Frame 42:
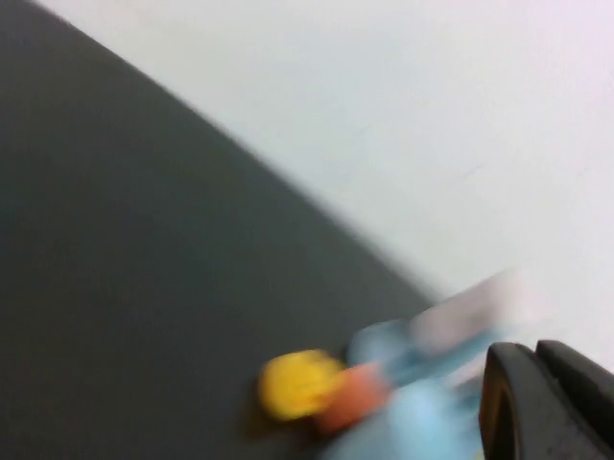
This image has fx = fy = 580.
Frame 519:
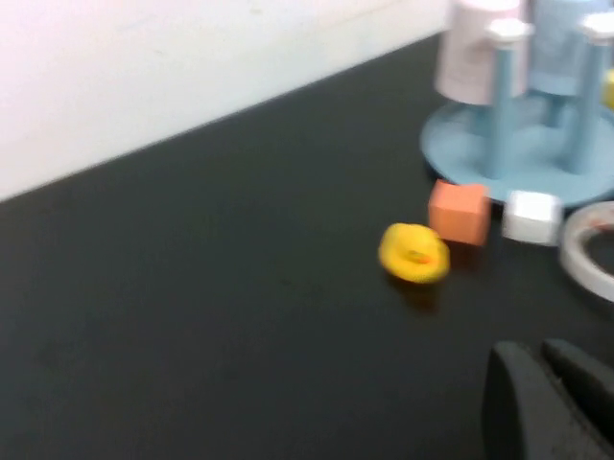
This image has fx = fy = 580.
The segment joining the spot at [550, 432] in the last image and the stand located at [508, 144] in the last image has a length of 492 mm.
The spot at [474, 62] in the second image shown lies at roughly 514 mm from the camera.
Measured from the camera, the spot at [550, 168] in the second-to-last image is 767 mm away.
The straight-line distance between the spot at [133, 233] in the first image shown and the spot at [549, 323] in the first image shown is 769 mm.
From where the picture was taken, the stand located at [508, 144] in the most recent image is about 535 mm away.
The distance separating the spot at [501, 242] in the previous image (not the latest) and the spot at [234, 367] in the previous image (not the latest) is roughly 553 mm.
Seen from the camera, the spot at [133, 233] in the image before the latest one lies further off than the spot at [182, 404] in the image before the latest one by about 74 mm.
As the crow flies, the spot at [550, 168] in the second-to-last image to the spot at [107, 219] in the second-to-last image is 580 mm.
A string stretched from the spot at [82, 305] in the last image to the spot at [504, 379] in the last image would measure 434 mm.
